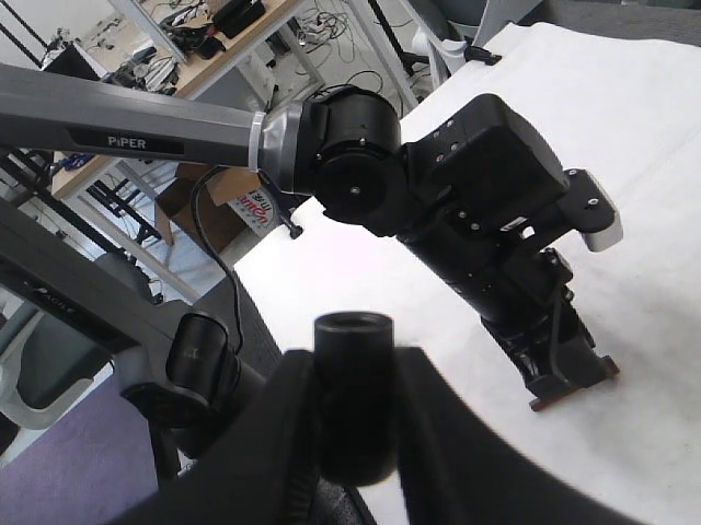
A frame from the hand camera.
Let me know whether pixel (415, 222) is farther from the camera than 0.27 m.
Yes
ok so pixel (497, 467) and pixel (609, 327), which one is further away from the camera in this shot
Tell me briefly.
Out of pixel (497, 467) and pixel (609, 327), the one further from the camera is pixel (609, 327).
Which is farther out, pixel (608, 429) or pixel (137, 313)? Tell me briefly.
Of pixel (608, 429) and pixel (137, 313), the one sitting further away is pixel (137, 313).
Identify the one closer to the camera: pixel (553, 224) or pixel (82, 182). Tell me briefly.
Comparing pixel (553, 224) with pixel (82, 182), the nearer to the camera is pixel (553, 224).
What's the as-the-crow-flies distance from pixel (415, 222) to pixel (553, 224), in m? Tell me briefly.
The distance of pixel (415, 222) from pixel (553, 224) is about 0.093 m.
